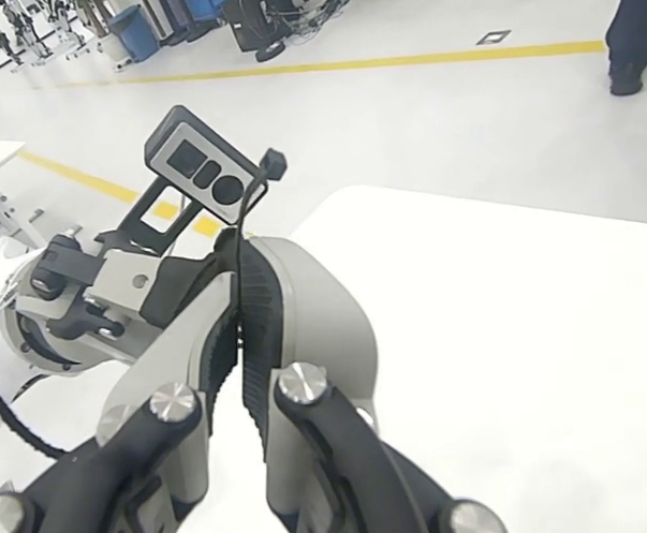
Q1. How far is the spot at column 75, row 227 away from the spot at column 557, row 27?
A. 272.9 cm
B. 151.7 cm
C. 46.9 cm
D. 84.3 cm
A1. A

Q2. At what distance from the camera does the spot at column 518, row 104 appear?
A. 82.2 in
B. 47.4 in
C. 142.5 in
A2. A

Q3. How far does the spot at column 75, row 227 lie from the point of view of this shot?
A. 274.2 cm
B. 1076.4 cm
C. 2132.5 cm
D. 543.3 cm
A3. A

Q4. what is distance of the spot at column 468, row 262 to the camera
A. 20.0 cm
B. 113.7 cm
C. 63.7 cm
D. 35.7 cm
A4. C

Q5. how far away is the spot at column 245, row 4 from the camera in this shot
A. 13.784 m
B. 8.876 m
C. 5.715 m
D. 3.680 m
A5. D

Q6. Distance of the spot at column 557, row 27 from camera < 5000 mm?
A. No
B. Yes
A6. B

